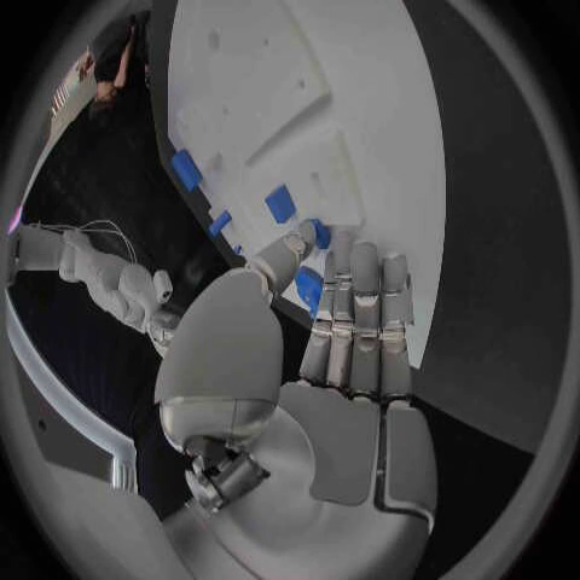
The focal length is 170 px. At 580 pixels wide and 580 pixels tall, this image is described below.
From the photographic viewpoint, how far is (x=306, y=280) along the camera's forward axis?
0.634 ft

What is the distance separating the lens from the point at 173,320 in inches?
12.42

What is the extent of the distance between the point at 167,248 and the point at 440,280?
80.9 centimetres

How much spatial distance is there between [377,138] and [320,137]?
0.033 m

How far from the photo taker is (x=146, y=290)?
0.268 meters

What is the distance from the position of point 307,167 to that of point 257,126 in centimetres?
4.8

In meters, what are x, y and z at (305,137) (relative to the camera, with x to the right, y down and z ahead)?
(0.008, -0.080, 0.089)

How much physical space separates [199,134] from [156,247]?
1.959ft

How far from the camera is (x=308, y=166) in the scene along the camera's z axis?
0.317 feet

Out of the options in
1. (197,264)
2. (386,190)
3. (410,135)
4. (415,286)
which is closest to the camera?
(410,135)

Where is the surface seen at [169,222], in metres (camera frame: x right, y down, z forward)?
(-0.504, -0.220, 0.543)

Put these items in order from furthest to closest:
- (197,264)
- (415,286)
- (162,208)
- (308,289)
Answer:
1. (197,264)
2. (162,208)
3. (308,289)
4. (415,286)

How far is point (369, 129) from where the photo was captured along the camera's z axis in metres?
0.064

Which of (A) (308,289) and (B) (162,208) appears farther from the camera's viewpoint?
(B) (162,208)

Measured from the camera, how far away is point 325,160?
3.38 inches

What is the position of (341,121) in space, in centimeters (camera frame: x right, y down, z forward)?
(2.7, -7.4, 6.9)

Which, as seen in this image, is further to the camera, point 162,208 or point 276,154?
point 162,208

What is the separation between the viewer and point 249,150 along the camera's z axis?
0.122 meters

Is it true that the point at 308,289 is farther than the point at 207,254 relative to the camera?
No

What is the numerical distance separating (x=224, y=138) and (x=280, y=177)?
0.080 metres

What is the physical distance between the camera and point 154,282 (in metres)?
0.293

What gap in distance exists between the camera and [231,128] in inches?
4.59

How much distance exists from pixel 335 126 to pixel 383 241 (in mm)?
68
